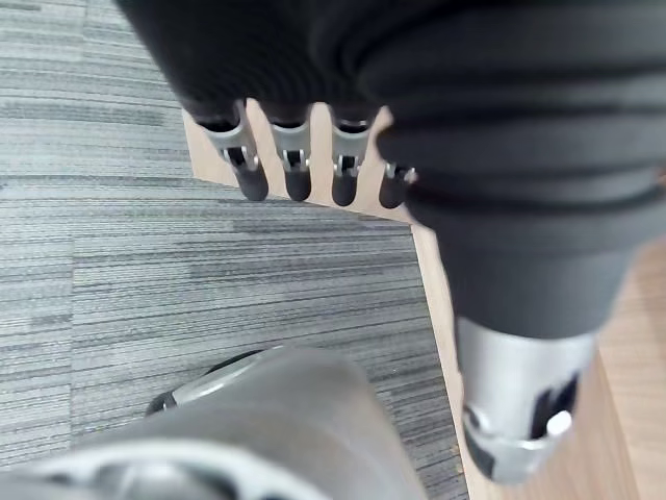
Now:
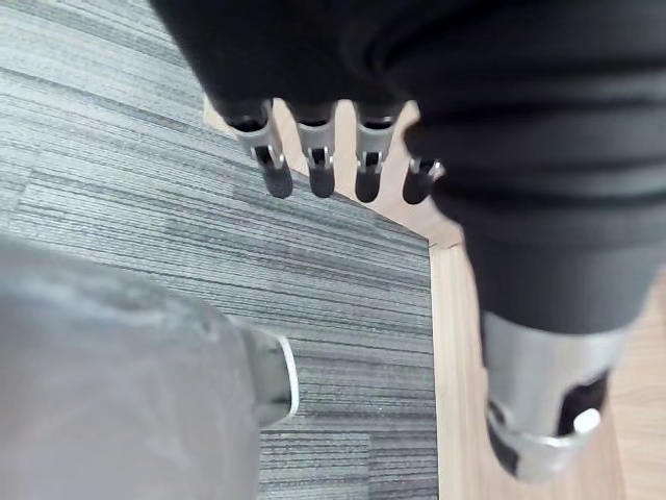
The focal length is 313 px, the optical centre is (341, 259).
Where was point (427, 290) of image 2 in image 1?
[415, 263]
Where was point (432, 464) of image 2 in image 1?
[444, 401]
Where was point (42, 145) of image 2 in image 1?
[73, 234]
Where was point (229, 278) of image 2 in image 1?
[250, 300]
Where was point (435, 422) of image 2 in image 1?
[441, 369]
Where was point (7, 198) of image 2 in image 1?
[63, 286]
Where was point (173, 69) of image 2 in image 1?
[152, 130]
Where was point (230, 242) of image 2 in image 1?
[243, 270]
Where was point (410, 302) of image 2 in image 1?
[403, 278]
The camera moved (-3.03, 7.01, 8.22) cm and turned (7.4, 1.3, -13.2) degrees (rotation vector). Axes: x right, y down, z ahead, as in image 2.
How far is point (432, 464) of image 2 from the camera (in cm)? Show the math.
Match in image 1: (444, 401)
Lens distortion: small
With the camera's turn undone = (444, 401) rotated by (-7.4, -1.3, 13.2) degrees = (401, 473)
Disparity in x = 401 - 432 = -31 px
Pixels from centre = 401 - 341 = 60 px
Depth = (focal length * move right - pixels from centre * move ahead) / disparity = (313 * (-3.03) - 60 * 8.22) / (-31) = (-948.39 - 493.2) / (-31) = -1441.59 / (-31) = 46.5 cm
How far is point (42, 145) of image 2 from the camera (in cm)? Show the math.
Match in image 1: (73, 234)
Lens distortion: small
With the camera's turn undone = (73, 234) rotated by (-7.4, -1.3, 13.2) degrees = (73, 212)
Disparity in y = 212 - 145 = 67 px
Pixels from centre = 212 - 259 = -47 px
Depth = (focal length * move down - pixels from centre * move ahead) / disparity = (313 * 7.01 - (-47) * 8.22) / 67 = (2194.13 - (-386.34)) / 67 = 2580.47 / 67 = 38.5 cm
